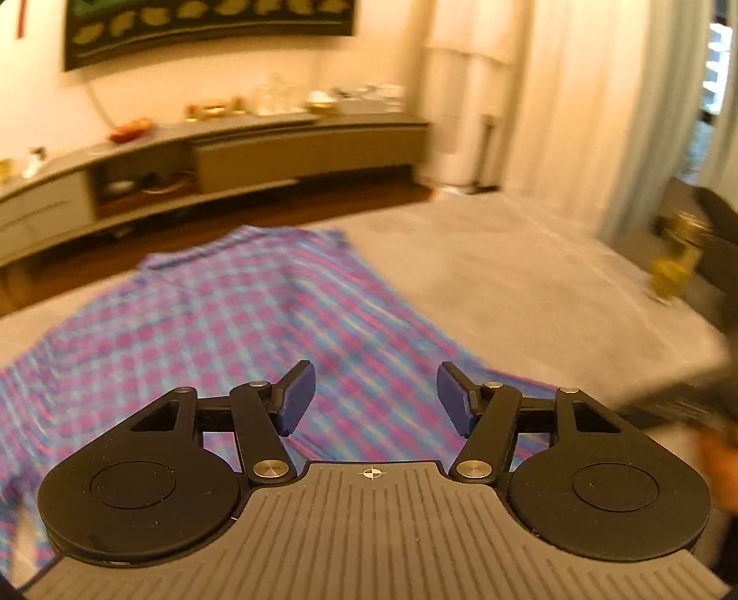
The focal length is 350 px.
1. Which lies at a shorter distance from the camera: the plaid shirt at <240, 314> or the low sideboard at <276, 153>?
plaid shirt
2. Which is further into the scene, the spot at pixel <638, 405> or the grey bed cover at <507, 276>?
grey bed cover at <507, 276>
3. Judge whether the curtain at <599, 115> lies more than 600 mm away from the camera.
yes
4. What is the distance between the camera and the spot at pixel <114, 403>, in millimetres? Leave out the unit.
248
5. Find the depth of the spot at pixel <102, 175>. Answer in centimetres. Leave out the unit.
113.3
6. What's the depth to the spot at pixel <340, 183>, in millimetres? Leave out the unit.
1927
